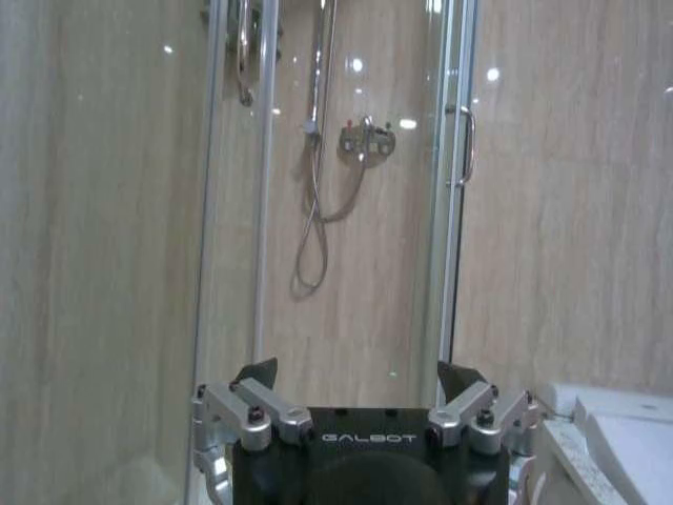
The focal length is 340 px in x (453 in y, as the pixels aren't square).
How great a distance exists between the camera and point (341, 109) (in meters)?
1.29

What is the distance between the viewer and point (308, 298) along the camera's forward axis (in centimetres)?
125.5

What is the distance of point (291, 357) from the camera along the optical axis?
4.110 ft

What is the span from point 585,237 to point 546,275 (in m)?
0.17

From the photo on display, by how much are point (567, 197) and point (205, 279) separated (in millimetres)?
1248

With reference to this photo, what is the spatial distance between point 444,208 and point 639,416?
0.68 metres

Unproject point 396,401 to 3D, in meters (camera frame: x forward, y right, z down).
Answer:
(1.222, 0.198, 0.388)

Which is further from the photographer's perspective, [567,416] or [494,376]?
[494,376]

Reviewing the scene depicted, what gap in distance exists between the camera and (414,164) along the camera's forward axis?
4.138 ft

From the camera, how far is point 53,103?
0.59 meters

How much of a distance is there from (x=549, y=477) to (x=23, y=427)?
119.0 cm

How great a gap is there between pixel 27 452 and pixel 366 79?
1208 millimetres

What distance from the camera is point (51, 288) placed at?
0.58 m

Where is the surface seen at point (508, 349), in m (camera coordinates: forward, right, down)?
(1.214, 0.592, 0.249)

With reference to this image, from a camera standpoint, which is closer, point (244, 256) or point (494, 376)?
point (244, 256)

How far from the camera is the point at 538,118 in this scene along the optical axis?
49.38 inches

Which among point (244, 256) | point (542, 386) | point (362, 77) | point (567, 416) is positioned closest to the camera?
point (244, 256)

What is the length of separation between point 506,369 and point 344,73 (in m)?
1.00

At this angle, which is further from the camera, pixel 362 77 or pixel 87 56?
pixel 362 77

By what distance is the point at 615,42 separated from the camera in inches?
48.70

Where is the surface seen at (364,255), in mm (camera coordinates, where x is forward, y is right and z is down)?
(1250, 84, -3)

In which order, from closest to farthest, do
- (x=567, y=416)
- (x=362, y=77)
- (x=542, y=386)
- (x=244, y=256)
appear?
(x=244, y=256), (x=567, y=416), (x=542, y=386), (x=362, y=77)

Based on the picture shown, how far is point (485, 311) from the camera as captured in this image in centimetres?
122.7
